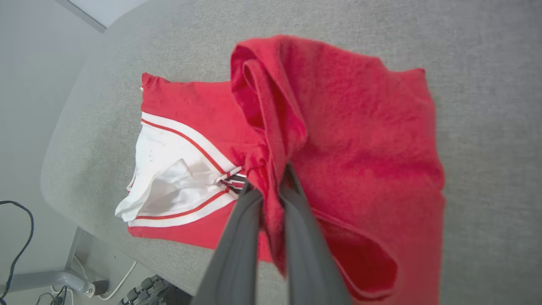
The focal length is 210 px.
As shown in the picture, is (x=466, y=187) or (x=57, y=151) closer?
(x=466, y=187)

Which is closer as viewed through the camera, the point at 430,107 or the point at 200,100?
the point at 430,107

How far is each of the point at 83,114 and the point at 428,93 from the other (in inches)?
20.78

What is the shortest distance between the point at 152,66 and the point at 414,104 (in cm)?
35.3

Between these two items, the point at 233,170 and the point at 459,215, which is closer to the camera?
the point at 459,215

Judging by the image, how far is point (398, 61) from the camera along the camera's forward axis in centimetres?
16.5

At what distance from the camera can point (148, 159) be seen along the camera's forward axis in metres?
0.234

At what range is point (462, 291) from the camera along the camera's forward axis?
118 millimetres

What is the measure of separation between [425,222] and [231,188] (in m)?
0.146

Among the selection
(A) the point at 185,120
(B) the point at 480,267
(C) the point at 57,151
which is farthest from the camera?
(C) the point at 57,151

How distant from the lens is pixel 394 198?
0.436 ft

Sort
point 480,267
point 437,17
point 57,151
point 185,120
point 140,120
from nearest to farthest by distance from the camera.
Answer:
1. point 480,267
2. point 437,17
3. point 185,120
4. point 140,120
5. point 57,151

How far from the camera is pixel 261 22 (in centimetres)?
24.7

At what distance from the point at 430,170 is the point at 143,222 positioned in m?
0.261

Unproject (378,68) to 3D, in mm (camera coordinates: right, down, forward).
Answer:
(75, -57, 142)

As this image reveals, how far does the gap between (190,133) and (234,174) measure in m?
0.075

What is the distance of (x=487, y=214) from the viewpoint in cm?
12.0

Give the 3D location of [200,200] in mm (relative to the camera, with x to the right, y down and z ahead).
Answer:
(-65, 48, 194)

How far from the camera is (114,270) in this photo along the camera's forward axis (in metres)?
0.732

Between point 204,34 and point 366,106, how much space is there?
254mm

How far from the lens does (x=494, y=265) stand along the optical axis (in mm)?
114

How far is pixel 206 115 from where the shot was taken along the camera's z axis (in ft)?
0.727

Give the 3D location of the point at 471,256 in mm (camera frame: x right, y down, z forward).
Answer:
(124, 66, 119)
